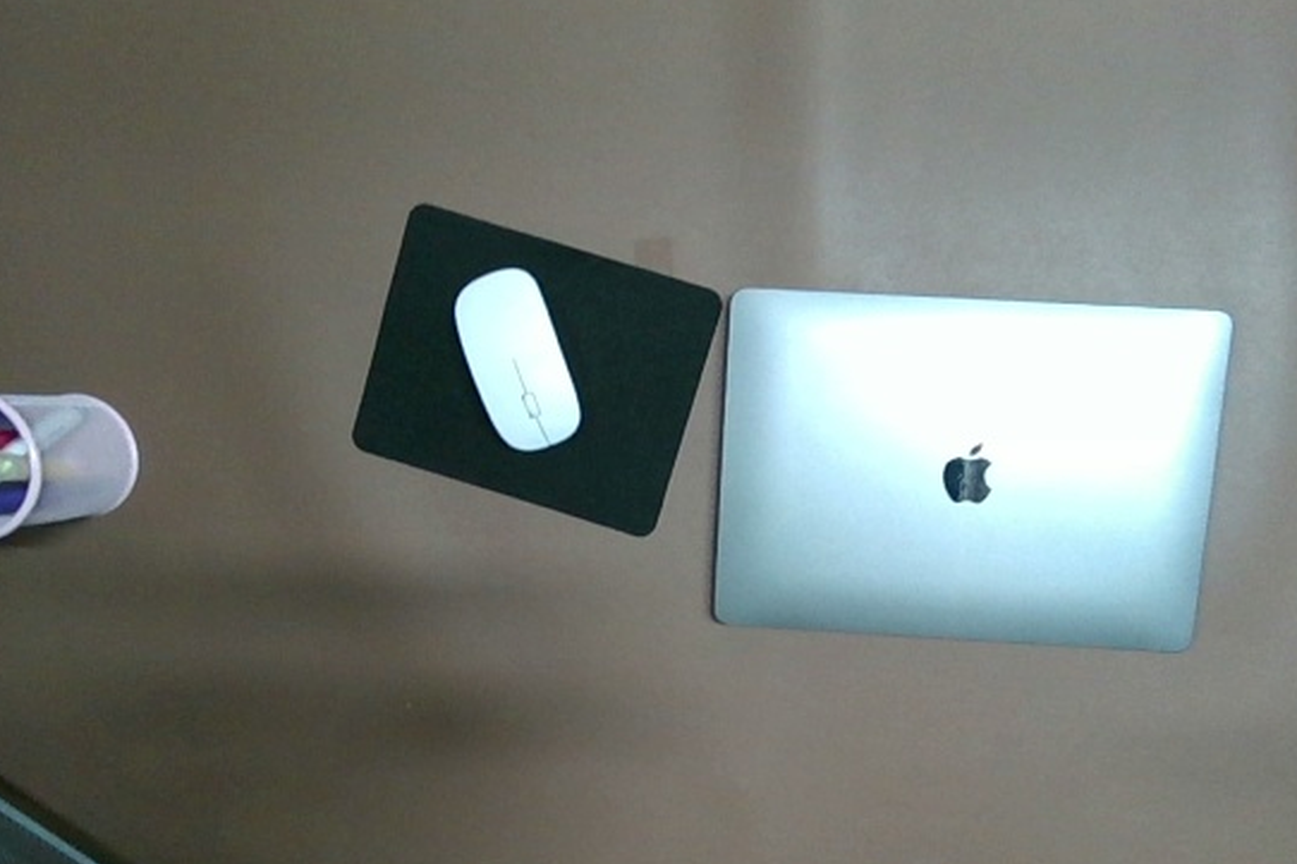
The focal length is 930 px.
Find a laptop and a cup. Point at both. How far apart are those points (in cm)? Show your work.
Laptop: pixel (951, 467), depth ~ 57.7 cm
Cup: pixel (84, 467), depth ~ 58.3 cm
Gap in the image plane ~ 54.6 cm
Depth gap = 58.3 - 57.7 = 0.6 cm
Distance = sqrt(gap in the image plane**2 + depth gap**2) = sqrt(54.6**2 + 0.6**2) = 54.6 cm
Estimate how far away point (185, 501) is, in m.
0.623
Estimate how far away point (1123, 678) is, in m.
0.594
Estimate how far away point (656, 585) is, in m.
0.607
